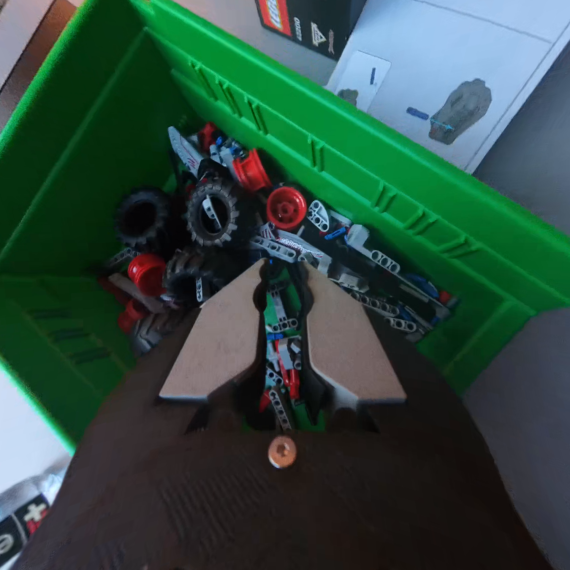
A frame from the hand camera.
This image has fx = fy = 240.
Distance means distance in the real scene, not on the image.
Please determine how far apart the spot at (x=568, y=324) and the spot at (x=3, y=8) are.
64.6 centimeters

I wonder if the spot at (x=215, y=350) is further away from the camera than the spot at (x=512, y=110).
Nope

Under 40 centimeters from the camera, the spot at (x=375, y=307)?
Yep

How far is the spot at (x=321, y=105) from where the picture was taken?
10.4 centimeters

Looking at this photo, what's the depth of the spot at (x=3, y=8)?
28.0 centimeters

How far do you reckon the spot at (x=375, y=307) is from the spot at (x=215, y=350)?
13.3 centimeters

